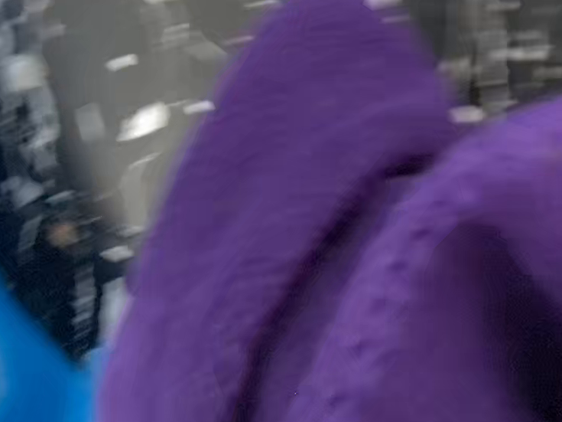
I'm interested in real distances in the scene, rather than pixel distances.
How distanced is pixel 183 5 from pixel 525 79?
9.4 centimetres

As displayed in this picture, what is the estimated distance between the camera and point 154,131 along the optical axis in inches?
6.57

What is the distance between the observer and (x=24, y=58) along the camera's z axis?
0.19 m

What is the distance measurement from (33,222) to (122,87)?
0.06 m

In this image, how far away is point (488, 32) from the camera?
108mm

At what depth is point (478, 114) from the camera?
0.11 m

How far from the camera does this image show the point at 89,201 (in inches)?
7.36

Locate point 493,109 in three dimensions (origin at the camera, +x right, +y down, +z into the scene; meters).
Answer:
(0.049, -0.022, 0.112)

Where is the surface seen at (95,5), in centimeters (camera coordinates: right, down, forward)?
(-5.0, -5.5, 16.6)

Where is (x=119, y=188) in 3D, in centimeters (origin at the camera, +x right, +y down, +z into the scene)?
(-4.6, -0.7, 17.9)

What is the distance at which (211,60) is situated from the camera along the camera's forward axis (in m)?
0.15

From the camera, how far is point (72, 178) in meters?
0.19

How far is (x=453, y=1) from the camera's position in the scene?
111mm

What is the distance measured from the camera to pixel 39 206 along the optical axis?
19.9 cm
